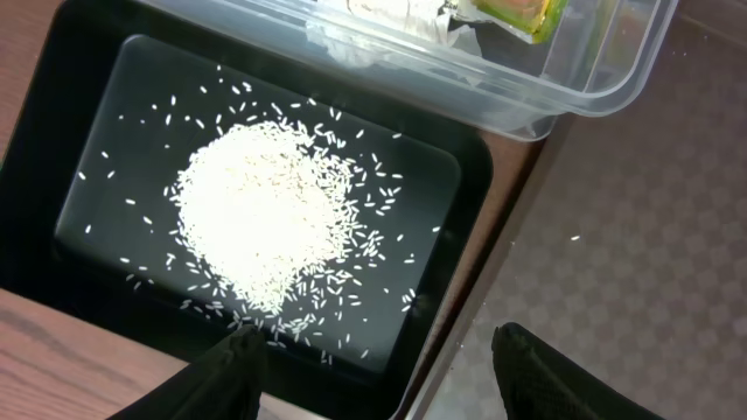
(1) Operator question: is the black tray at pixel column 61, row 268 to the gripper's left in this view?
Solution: yep
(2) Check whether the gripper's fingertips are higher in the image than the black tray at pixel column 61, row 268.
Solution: nope
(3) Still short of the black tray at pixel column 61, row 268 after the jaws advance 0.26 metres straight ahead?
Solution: nope
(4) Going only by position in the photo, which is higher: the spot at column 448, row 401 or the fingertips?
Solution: the fingertips
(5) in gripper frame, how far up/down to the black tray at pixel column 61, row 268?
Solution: down 0.079 metres
